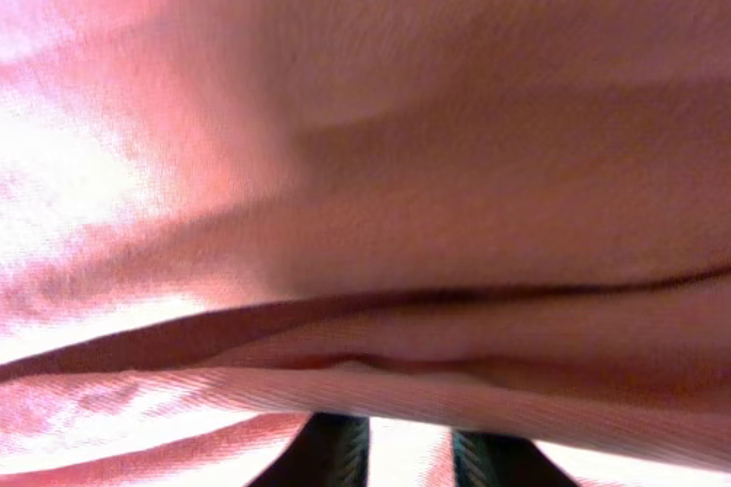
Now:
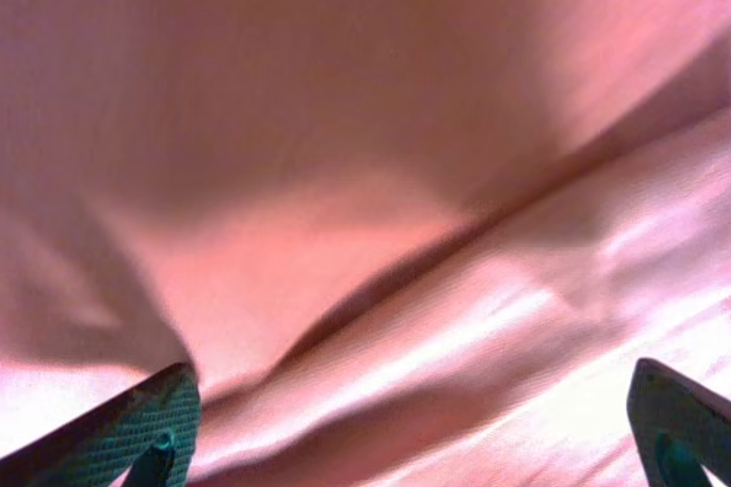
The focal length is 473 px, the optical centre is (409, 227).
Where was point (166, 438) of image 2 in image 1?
on the gripper
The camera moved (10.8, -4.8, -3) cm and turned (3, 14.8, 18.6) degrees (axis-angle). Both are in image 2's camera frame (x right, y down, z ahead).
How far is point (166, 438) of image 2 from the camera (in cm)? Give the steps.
Match in image 1: it moves with the camera, so can't triangulate
Depth by eye ≈ 8.5 cm
